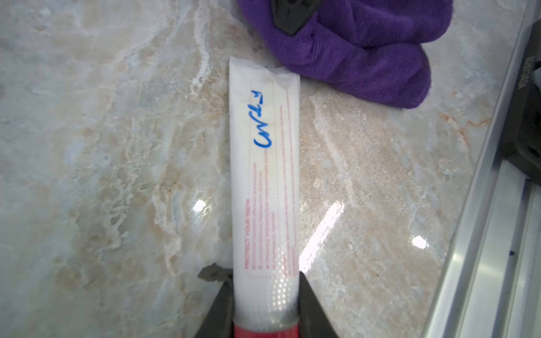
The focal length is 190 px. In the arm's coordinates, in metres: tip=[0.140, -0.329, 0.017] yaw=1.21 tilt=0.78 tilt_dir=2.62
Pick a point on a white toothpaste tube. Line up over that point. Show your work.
White toothpaste tube: at (265, 175)
Going straight down, the gripper lands at: (268, 276)
Gap right in the picture ≈ -0.003 m
Gap up in the picture ≈ 0.046 m
Picture right, in the arm's axes = (cos(yaw), sin(yaw)) = (cos(1.21), sin(1.21)) = (0.353, 0.936)
Picture up, in the arm's axes = (-sin(yaw), cos(yaw)) = (-0.936, 0.353)
Move = gap right × picture right + gap up × picture up = -0.003 × (0.353, 0.936) + 0.046 × (-0.936, 0.353) = (-0.044, 0.013) m
Goal = tip + move = (0.140, -0.329) + (-0.044, 0.013) = (0.096, -0.316) m
Length of the move = √((-0.044)² + 0.013²) = 0.046 m
Lined up before moving (within 0.02 m)? 0.046 ≥ 0.02, so no
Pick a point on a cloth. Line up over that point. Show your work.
Cloth: at (351, 53)
Going straight down, the gripper lands at: (268, 276)
Gap right in the picture ≈ 0.056 m
Gap up in the picture ≈ 0.129 m
Picture right, in the arm's axes = (cos(yaw), sin(yaw)) = (cos(1.21), sin(1.21)) = (0.353, 0.936)
Picture up, in the arm's axes = (-sin(yaw), cos(yaw)) = (-0.936, 0.353)
Move = gap right × picture right + gap up × picture up = 0.056 × (0.353, 0.936) + 0.129 × (-0.936, 0.353) = (-0.101, 0.098) m
Goal = tip + move = (0.140, -0.329) + (-0.101, 0.098) = (0.039, -0.231) m
Length of the move = √((-0.101)² + 0.098²) = 0.141 m
Lined up before moving (within 0.02 m)? 0.141 ≥ 0.02, so no
